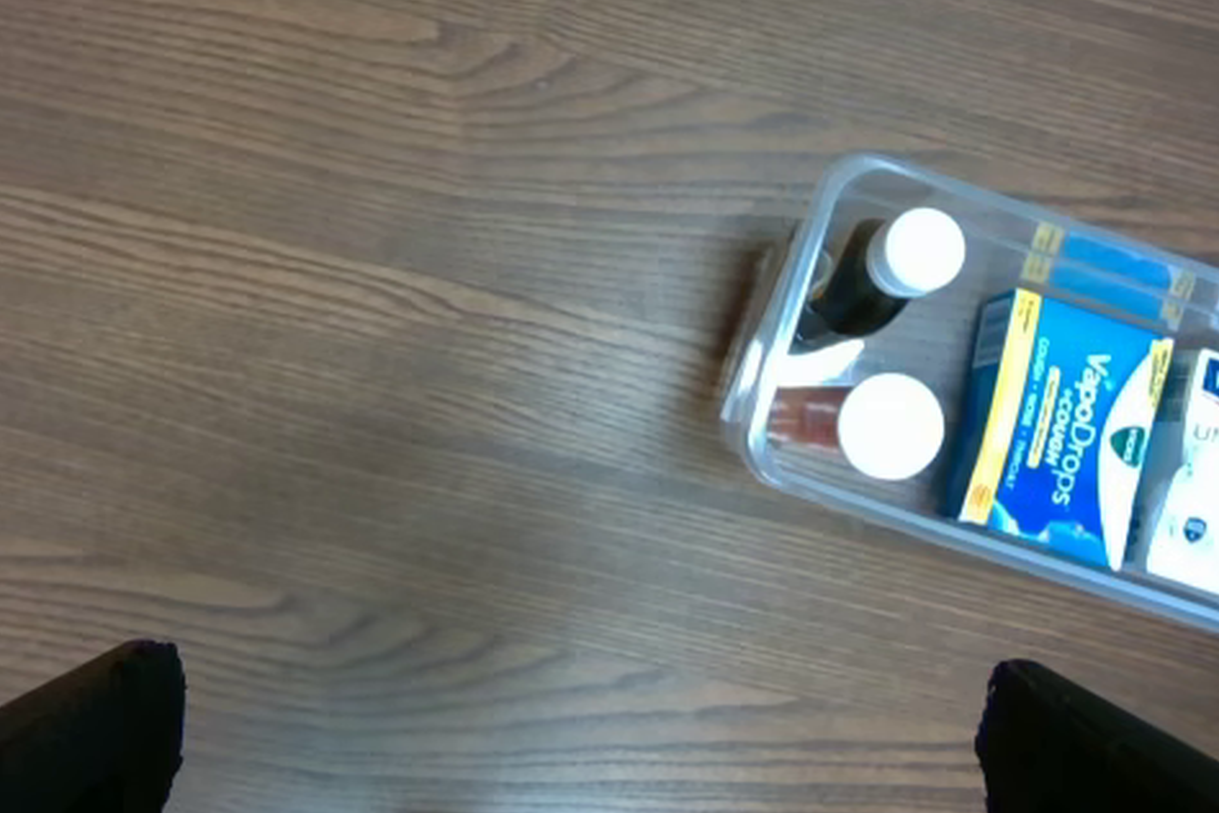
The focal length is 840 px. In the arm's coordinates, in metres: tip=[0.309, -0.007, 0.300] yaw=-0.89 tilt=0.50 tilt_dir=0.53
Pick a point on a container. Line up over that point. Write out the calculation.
Container: at (1035, 250)
Where the gripper would land: (524, 486)
Error right in the picture ≈ 0.219 m
Error up in the picture ≈ 0.107 m
Picture right, in the arm's axes = (cos(yaw), sin(yaw)) = (cos(-0.89), sin(-0.89)) = (0.629, -0.777)
Picture up, in the arm's axes = (-sin(yaw), cos(yaw)) = (0.777, 0.629)
Move = error right × picture right + error up × picture up = 0.219 × (0.629, -0.777) + 0.107 × (0.777, 0.629) = (0.221, -0.103) m
Goal = tip + move = (0.309, -0.007) + (0.221, -0.103) = (0.530, -0.110) m
Length of the move = √(0.221² + (-0.103)²) = 0.244 m
Lined up already (within 0.02 m)? 0.244 ≥ 0.02, so no
